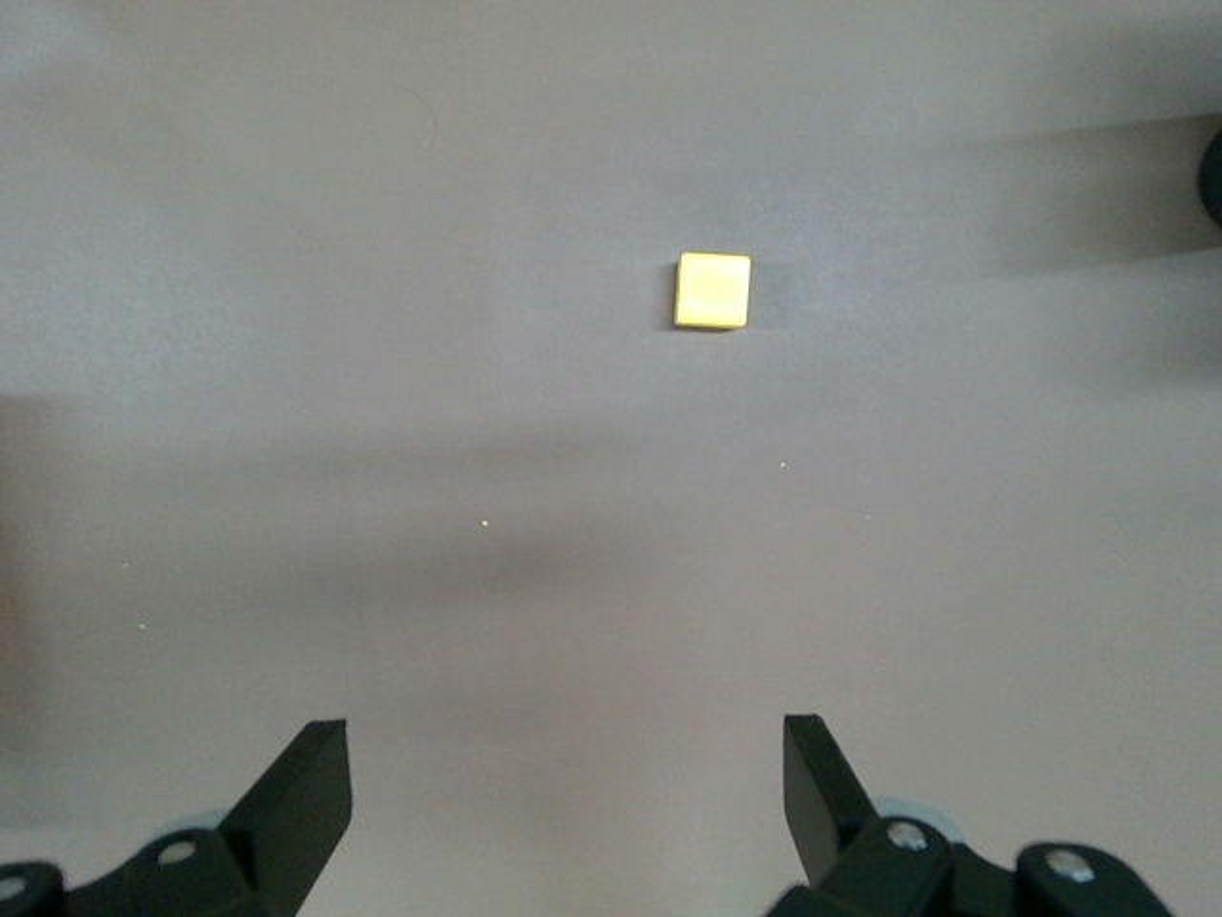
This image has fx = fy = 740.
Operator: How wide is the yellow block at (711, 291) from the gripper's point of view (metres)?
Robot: 0.050
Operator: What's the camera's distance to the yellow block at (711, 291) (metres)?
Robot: 0.525
